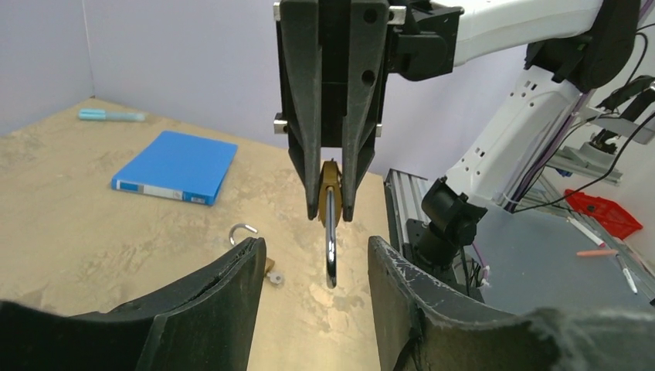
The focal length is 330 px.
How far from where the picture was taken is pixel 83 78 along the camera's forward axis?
72.9 centimetres

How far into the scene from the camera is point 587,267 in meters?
0.693

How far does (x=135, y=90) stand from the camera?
2.513 feet

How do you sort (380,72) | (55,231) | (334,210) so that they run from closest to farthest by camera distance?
(334,210) → (380,72) → (55,231)

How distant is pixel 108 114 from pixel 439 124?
2.374 feet

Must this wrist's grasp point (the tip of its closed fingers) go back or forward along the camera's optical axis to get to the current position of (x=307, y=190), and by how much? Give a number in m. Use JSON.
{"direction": "forward", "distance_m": 0.038}

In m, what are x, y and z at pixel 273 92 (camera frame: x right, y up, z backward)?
(-0.133, 0.216, -0.744)

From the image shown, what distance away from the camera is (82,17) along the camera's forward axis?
688mm

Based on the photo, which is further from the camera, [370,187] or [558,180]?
[558,180]

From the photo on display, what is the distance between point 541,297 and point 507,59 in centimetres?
46.8

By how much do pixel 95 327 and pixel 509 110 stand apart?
497 mm

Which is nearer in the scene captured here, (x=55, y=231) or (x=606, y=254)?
(x=55, y=231)

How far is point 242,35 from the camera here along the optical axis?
2.257ft

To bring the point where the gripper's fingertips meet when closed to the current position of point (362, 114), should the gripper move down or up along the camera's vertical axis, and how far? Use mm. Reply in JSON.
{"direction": "up", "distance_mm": 67}

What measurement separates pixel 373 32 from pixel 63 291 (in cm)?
43.4

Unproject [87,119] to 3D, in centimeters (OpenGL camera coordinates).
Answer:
(-50.3, 14.2, -67.5)

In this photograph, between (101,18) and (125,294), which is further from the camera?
(101,18)

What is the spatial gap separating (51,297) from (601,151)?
1531mm

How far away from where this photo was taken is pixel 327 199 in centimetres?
17.7

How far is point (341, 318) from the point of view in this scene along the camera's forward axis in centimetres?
44.6

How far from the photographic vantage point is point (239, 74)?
28.73 inches

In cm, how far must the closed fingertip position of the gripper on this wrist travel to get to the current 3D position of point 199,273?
5.9

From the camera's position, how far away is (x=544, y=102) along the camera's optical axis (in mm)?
409

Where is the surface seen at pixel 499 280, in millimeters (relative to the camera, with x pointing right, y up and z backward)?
(298, -163, -589)

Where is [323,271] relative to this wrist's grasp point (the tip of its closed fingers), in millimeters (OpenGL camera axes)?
(-6, -102, -359)

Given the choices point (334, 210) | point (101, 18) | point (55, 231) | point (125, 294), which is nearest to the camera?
point (334, 210)

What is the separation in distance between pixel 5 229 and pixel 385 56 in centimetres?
51.8
